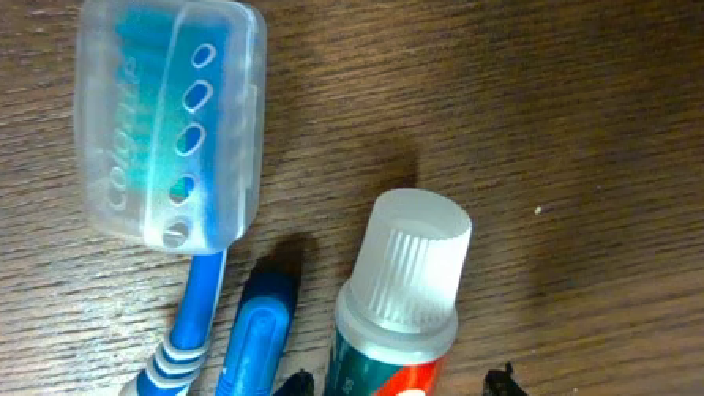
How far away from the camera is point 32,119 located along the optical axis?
0.092 metres

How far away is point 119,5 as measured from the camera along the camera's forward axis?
0.070m

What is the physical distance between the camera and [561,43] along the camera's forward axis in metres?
0.080

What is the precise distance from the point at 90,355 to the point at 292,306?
0.158ft

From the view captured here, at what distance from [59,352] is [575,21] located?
12.0 centimetres

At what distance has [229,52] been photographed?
2.73 inches

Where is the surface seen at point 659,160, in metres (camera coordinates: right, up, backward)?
(0.055, 0.007, -0.087)

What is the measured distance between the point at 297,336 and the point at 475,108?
60 millimetres

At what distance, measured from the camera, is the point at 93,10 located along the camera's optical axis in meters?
0.071

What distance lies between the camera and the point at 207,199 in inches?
2.97

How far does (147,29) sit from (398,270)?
46mm

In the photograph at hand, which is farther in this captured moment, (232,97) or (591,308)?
(591,308)

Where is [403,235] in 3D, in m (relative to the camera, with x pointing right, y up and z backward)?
(0.007, -0.005, -0.071)

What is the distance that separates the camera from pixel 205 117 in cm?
7.1

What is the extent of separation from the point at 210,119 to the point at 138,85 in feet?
0.033

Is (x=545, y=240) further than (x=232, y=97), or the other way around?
(x=545, y=240)

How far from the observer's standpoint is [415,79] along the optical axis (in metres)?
0.084

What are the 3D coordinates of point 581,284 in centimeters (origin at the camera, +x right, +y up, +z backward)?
(4.7, -1.8, -9.9)

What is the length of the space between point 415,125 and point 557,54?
1.01 inches

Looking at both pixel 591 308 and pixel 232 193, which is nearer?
pixel 232 193

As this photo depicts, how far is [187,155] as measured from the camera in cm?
7.3
